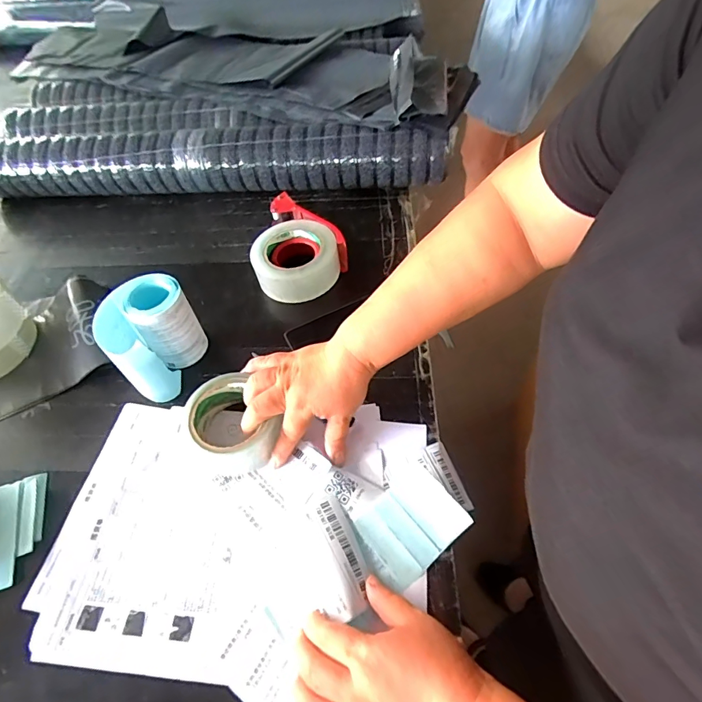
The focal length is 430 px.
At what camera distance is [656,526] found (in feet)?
0.535

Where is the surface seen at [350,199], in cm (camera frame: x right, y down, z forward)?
(-0.1, -25.8, 72.8)

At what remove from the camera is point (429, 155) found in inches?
25.92

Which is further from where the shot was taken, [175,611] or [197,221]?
[197,221]

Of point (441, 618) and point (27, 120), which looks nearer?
point (441, 618)

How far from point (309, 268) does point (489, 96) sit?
1052 millimetres

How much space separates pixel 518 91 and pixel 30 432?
1.365 m

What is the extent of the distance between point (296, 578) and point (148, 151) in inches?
26.79

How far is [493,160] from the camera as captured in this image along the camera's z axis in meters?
1.464

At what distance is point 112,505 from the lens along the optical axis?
440 mm

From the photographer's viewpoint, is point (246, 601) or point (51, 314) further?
point (51, 314)

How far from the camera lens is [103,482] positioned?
0.459m

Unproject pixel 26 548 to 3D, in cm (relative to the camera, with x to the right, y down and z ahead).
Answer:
(-32.1, 19.5, 42.3)

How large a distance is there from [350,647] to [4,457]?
439mm

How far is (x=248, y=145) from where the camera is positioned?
68.2 centimetres

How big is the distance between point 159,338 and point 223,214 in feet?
1.095

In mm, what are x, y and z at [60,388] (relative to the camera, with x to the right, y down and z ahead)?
(-365, 47, 533)

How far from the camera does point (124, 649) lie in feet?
1.207

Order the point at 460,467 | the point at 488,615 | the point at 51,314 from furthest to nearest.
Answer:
the point at 460,467, the point at 488,615, the point at 51,314

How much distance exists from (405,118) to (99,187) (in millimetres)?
554

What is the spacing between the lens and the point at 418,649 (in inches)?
12.45

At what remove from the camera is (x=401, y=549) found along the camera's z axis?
40.8 cm

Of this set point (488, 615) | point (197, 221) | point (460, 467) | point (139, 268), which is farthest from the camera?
point (460, 467)
